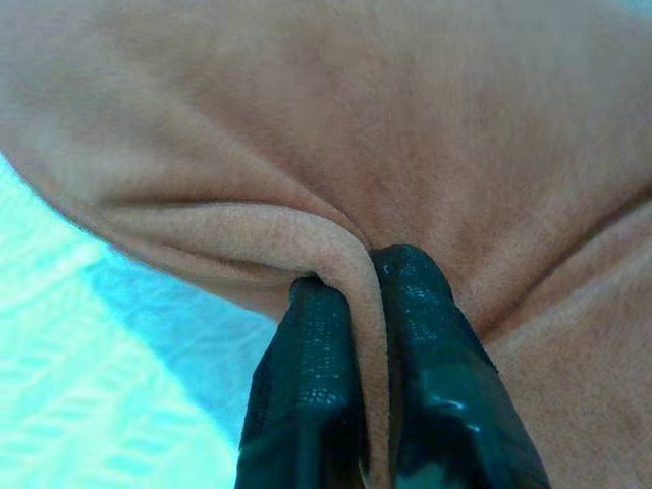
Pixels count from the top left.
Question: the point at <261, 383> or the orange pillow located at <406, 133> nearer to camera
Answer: point at <261, 383>

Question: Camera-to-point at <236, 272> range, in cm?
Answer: 8.7

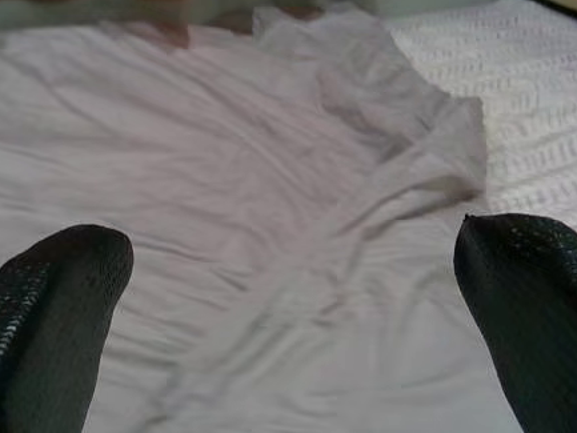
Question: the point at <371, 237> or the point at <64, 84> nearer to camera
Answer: point at <371, 237>

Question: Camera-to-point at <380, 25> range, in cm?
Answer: 101.9

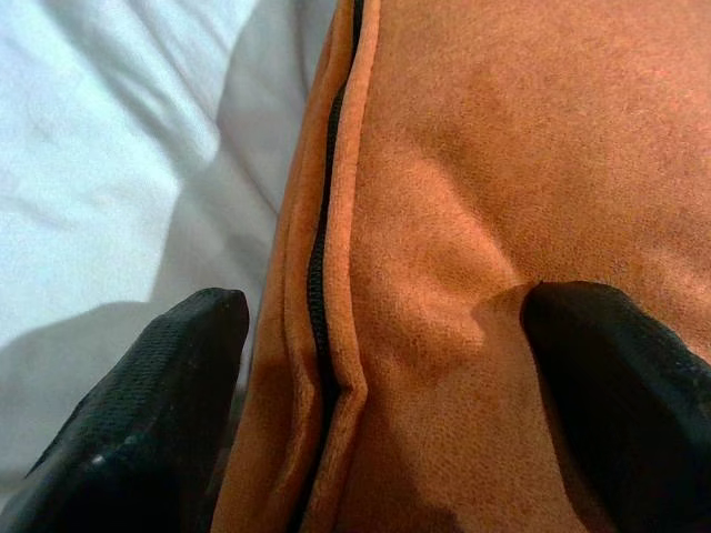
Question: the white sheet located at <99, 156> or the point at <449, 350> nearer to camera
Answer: point at <449, 350>

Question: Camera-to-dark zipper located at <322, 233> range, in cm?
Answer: 9.3

